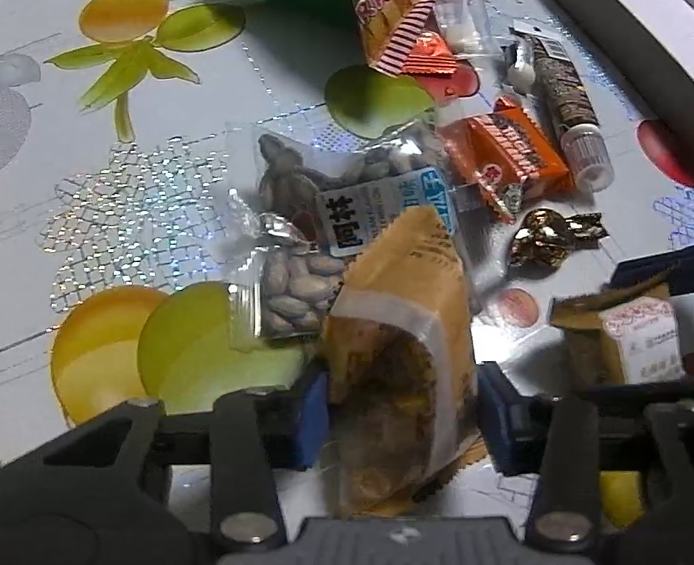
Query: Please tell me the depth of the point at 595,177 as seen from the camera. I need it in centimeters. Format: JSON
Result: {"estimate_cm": 22.0}
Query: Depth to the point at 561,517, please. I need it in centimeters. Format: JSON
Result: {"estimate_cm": 6.1}
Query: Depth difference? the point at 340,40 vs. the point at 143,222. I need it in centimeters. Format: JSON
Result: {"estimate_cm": 6.4}
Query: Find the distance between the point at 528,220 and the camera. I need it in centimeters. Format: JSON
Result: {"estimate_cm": 20.2}
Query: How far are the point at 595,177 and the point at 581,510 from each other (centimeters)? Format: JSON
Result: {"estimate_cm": 19.5}
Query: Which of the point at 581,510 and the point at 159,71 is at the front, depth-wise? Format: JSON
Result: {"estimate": "point at 581,510"}
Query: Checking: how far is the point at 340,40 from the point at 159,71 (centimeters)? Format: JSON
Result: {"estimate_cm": 9.5}
